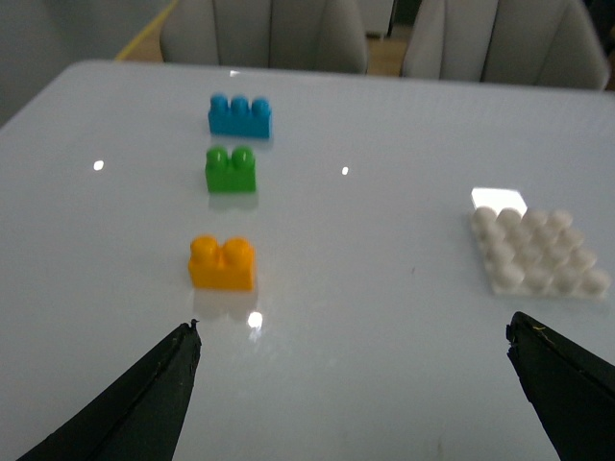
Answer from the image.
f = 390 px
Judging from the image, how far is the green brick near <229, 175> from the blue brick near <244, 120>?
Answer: About 5.4 inches.
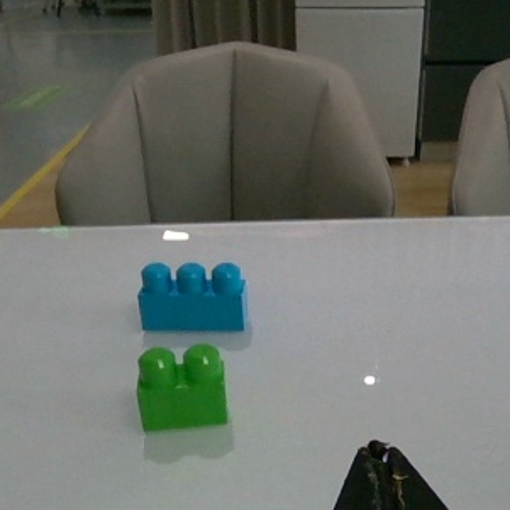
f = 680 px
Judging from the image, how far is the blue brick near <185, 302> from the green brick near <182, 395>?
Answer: About 5.5 inches.
